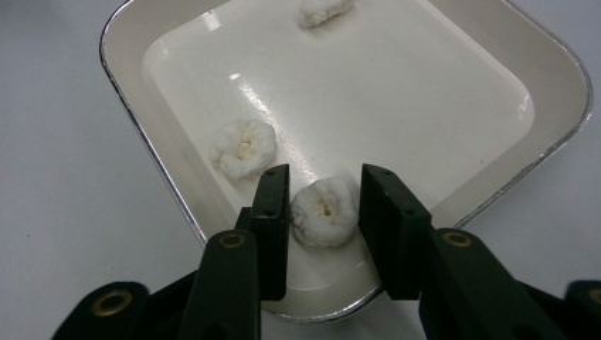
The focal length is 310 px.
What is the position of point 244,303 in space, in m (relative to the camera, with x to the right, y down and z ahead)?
(-0.009, 0.021, 0.048)

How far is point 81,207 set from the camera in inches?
4.57

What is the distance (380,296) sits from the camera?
10.3 centimetres

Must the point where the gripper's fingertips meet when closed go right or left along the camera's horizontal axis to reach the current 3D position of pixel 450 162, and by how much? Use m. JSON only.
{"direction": "right", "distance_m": 0.049}

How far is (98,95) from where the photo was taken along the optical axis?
0.14 meters

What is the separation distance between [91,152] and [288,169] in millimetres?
83

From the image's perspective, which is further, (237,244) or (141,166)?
(141,166)

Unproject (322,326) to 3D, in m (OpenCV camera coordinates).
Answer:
(0.007, 0.051, 0.100)

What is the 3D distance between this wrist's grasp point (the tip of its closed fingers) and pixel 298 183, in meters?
0.01

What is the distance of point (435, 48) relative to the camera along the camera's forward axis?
13.8 centimetres

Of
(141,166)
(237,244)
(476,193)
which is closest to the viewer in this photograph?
(237,244)

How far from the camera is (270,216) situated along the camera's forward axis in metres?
0.07

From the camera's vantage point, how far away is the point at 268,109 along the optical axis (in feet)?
0.42

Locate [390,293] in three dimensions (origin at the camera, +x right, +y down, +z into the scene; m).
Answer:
(0.022, 0.030, 0.074)

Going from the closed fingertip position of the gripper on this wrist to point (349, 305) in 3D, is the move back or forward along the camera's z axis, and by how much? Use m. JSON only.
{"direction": "back", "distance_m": 0.027}

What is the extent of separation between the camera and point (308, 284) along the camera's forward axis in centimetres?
10.2

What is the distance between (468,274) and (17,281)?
0.459ft

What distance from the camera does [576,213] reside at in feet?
0.37

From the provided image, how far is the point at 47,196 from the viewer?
0.388 feet

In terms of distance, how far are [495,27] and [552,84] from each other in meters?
0.03

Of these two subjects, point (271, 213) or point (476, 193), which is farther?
point (476, 193)

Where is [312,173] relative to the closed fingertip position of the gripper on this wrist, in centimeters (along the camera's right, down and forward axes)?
(-0.4, -0.5, 0.5)

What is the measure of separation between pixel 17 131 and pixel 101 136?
3.7cm

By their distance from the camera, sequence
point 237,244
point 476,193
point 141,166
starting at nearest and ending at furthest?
point 237,244 < point 476,193 < point 141,166

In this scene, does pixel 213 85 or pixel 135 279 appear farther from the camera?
pixel 213 85

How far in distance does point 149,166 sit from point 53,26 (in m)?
0.10

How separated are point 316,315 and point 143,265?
64 millimetres
